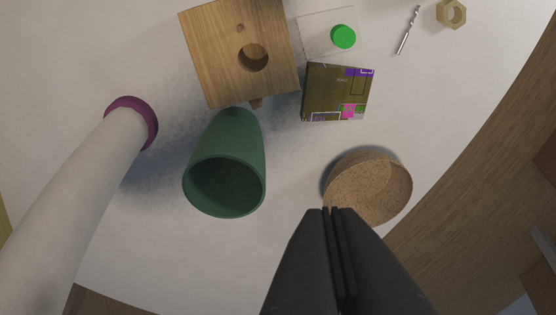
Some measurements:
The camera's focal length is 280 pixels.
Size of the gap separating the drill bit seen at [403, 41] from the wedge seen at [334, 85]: 37 mm
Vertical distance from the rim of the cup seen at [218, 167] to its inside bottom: 132 mm
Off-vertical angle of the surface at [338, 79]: 75°
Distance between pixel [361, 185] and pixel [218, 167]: 245 mm
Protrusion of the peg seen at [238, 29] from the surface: 19 mm
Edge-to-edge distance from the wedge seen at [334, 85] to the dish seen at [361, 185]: 48 mm
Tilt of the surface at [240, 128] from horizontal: 86°
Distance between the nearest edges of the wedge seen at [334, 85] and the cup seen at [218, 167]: 55 mm
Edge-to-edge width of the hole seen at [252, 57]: 32 mm
